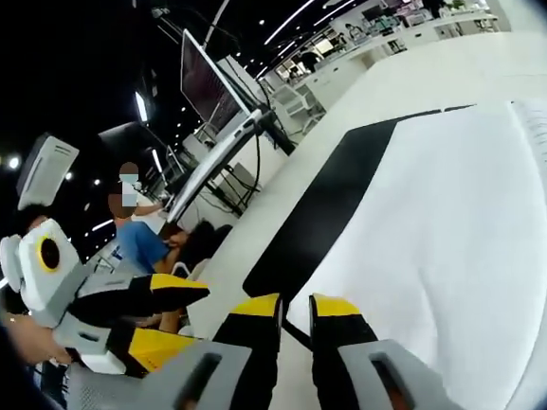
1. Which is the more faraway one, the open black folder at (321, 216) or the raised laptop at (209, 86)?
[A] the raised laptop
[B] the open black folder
[A] the raised laptop
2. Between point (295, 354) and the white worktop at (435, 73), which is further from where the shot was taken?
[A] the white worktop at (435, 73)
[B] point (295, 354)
[A] the white worktop at (435, 73)
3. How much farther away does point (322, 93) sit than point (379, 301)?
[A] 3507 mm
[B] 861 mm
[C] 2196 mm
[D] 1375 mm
[C] 2196 mm
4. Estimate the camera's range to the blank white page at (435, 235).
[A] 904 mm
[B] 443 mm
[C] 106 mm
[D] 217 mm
[C] 106 mm
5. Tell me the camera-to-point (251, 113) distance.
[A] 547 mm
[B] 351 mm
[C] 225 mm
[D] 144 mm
[B] 351 mm
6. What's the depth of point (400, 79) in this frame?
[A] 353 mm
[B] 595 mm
[A] 353 mm
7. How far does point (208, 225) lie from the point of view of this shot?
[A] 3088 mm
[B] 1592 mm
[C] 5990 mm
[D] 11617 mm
[B] 1592 mm
